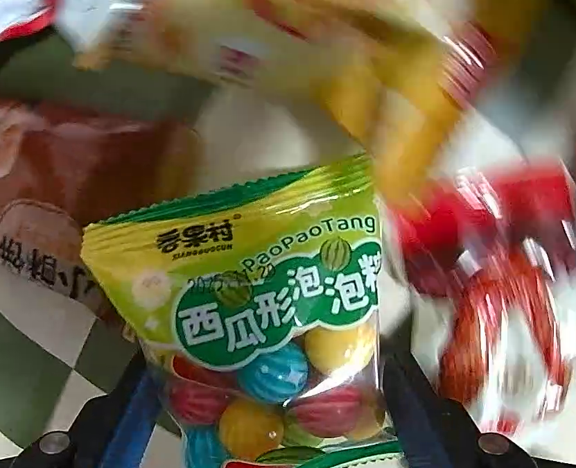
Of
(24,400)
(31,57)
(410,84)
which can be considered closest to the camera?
(410,84)

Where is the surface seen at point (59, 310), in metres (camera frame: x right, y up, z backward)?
(-0.085, -0.028, -0.141)

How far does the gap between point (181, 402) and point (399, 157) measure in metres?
0.078

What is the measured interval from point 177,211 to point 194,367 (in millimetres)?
36

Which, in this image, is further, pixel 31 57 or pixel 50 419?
pixel 50 419

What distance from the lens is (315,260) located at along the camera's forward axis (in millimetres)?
89

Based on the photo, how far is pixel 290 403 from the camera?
9.5 centimetres

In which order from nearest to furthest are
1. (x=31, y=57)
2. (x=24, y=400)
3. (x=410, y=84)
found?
1. (x=410, y=84)
2. (x=31, y=57)
3. (x=24, y=400)

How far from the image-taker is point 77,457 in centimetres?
6.6

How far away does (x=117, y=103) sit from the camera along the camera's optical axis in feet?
0.390

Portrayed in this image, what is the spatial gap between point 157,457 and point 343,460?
0.095 metres

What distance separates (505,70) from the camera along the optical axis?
0.107 m

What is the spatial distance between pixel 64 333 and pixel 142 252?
0.276 feet

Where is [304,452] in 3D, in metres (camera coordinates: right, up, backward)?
(0.005, -0.055, -0.099)

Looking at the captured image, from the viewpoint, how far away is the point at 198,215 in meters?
0.089

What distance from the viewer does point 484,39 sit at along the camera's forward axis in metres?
0.098

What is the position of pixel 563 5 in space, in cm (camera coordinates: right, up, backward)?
(8.6, 7.1, -9.8)

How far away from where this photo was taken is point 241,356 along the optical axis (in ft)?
0.299

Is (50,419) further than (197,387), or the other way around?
(50,419)

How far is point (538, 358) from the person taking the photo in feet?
0.411

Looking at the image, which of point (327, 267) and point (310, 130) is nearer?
point (327, 267)

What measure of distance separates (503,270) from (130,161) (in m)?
0.120
